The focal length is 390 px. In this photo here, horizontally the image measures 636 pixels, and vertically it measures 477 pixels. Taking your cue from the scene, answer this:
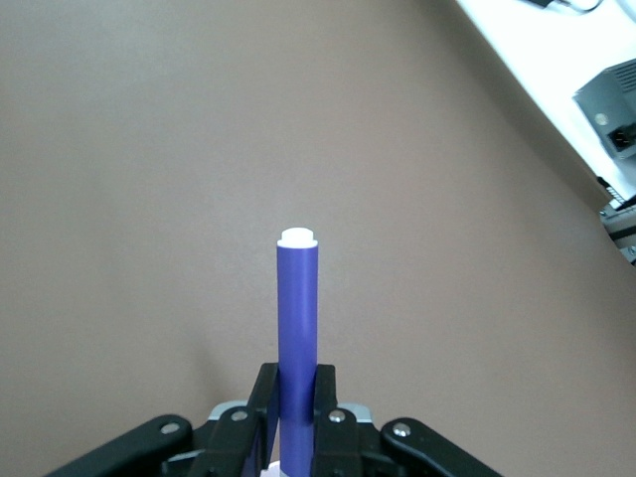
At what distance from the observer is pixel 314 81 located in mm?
462

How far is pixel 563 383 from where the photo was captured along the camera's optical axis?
0.407 m

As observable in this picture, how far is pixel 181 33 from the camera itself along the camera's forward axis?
44.8 cm

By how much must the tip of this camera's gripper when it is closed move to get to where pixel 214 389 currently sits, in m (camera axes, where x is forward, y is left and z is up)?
(0.177, 0.085, -0.068)

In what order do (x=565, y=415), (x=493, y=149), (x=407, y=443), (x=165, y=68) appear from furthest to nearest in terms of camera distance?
(x=493, y=149)
(x=165, y=68)
(x=565, y=415)
(x=407, y=443)

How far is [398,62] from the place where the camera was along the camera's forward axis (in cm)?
49.6

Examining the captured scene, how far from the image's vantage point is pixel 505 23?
1.857 feet

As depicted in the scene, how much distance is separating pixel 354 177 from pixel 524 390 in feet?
0.942

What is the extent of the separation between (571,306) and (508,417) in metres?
0.152

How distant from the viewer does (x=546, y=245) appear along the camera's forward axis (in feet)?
1.489

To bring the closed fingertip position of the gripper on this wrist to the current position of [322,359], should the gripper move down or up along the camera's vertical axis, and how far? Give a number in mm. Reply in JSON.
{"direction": "down", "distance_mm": 49}

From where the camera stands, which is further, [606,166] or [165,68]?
[606,166]

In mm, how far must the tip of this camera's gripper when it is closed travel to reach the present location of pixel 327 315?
217

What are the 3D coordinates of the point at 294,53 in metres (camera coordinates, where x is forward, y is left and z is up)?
(0.469, 0.032, 0.232)

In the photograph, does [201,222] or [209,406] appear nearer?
[209,406]

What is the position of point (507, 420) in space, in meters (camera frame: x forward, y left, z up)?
(0.383, -0.187, -0.179)

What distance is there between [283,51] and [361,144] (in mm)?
152

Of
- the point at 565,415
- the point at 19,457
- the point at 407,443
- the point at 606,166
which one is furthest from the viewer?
the point at 606,166

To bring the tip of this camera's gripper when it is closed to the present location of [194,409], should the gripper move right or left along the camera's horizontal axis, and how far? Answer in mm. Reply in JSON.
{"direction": "left", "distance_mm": 100}

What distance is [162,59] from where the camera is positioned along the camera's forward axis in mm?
433

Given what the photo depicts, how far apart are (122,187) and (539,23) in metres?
0.630

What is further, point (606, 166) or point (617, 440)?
point (606, 166)

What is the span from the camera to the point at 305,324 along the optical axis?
146 millimetres

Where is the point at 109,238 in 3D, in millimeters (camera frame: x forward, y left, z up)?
(363, 200, 5)

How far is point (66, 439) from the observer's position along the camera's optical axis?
309mm

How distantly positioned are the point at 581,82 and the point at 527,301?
362mm

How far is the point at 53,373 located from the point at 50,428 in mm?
43
